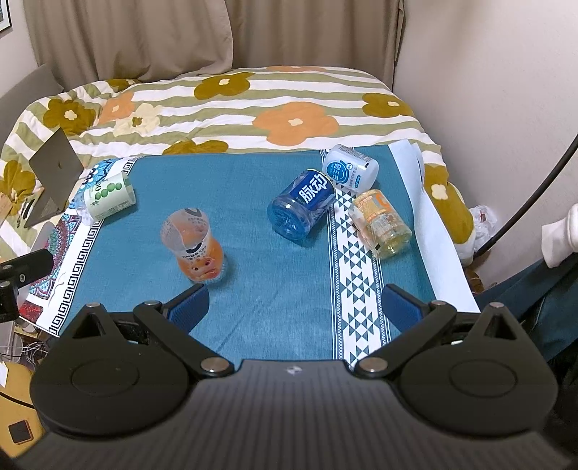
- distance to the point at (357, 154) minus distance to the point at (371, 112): -521 millimetres
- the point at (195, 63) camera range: 1229 millimetres
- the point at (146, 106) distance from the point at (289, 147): 764 millimetres
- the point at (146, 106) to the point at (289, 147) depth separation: 218 millimetres
